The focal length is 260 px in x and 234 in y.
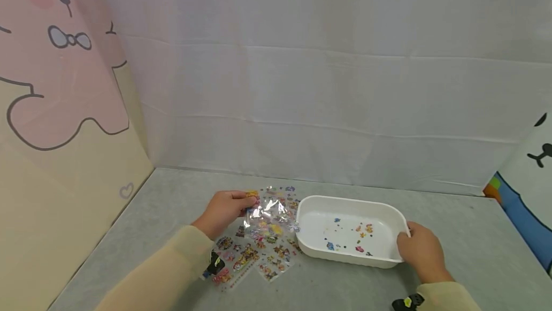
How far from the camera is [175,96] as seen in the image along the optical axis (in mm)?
621

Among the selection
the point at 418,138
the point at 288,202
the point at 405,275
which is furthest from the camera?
the point at 288,202

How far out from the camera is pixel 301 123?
63.0 cm

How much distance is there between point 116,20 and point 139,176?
0.443m

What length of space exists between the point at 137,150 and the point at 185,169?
153mm

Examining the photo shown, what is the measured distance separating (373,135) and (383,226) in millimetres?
248

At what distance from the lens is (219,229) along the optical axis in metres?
0.478

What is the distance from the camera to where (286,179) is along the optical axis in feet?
2.486

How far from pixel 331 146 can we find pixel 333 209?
184mm

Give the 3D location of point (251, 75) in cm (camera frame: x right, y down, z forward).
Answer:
(-5.3, -19.1, 56.0)

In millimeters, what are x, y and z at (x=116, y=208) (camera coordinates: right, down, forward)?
(-420, 155, 647)

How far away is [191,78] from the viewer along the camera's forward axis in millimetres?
584

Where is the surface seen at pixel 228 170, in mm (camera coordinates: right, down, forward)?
(-145, 50, 769)

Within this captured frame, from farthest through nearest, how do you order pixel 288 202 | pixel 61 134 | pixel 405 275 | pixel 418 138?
pixel 288 202, pixel 418 138, pixel 405 275, pixel 61 134

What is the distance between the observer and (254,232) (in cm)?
61.6

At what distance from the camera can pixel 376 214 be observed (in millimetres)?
661

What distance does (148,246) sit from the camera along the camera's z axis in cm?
58.5

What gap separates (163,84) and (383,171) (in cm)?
61.5

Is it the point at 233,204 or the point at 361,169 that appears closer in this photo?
the point at 233,204

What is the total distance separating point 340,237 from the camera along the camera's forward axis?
612mm

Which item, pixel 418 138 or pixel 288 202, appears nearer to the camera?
pixel 418 138

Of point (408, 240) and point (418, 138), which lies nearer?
point (408, 240)

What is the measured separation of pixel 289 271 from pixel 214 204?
232 millimetres
